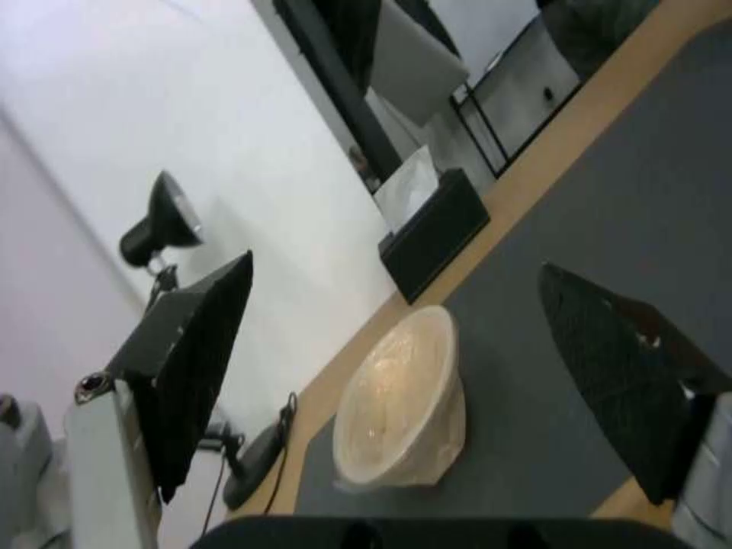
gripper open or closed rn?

open

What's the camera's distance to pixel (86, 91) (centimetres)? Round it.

80 centimeters

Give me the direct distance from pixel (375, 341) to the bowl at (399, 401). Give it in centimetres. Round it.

31 centimeters

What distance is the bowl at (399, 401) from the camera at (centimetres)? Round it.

42 centimeters

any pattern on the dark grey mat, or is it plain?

plain, no pattern

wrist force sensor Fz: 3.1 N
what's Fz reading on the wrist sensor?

3.1 N

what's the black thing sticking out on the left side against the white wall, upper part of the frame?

It's the head of a black desk lamp.

